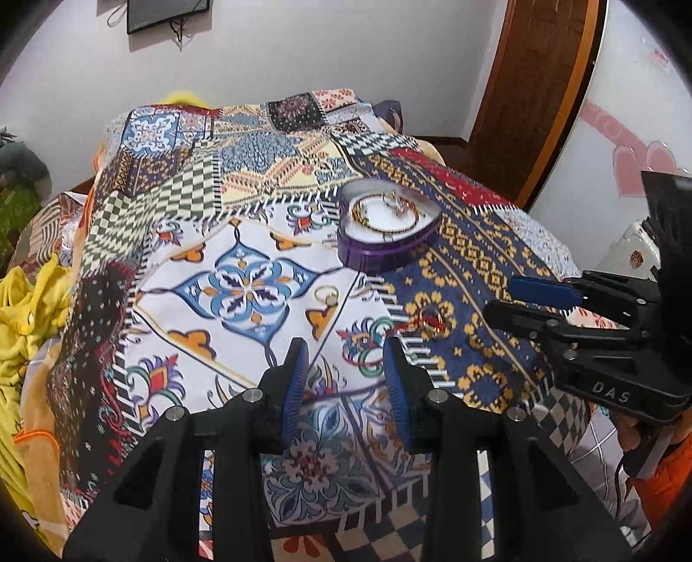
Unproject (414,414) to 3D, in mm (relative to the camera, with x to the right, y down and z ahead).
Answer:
(20, 39, 68)

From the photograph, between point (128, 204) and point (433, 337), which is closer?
point (433, 337)

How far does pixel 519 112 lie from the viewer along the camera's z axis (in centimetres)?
130.0

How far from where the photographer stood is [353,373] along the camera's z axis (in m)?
0.163

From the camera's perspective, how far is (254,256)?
0.225 meters

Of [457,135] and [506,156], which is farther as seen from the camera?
[457,135]

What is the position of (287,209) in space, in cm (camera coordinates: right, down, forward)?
(-6.3, -7.3, 26.9)

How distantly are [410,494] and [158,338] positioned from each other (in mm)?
177

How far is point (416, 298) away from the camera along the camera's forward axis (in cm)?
20.6

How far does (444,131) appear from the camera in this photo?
5.965 ft

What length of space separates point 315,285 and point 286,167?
6.85 inches

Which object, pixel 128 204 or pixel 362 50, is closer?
pixel 128 204

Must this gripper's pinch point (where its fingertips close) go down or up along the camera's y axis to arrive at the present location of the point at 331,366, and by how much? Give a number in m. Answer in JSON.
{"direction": "down", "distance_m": 0.020}

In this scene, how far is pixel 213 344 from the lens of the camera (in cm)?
14.6

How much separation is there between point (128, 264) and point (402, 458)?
0.287 meters

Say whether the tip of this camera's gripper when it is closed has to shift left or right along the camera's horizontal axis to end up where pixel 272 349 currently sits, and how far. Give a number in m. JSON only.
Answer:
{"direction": "left", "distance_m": 0.045}

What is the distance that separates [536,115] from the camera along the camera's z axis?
1.184 metres

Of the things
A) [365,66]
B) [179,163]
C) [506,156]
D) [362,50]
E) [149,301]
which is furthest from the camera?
[506,156]

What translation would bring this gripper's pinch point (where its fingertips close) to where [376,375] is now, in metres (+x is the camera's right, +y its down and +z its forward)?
(0.019, 0.028, 0.034)

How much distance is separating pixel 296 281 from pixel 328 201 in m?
0.116

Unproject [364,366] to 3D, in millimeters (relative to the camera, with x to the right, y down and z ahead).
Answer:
(12, 58, 169)

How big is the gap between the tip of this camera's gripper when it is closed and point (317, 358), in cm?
3.6

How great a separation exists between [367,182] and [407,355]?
0.570ft

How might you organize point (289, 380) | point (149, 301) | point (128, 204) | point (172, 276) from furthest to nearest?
1. point (128, 204)
2. point (172, 276)
3. point (149, 301)
4. point (289, 380)

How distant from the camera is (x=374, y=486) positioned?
10.6 cm

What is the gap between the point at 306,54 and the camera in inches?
39.61

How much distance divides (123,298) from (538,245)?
1.430 feet
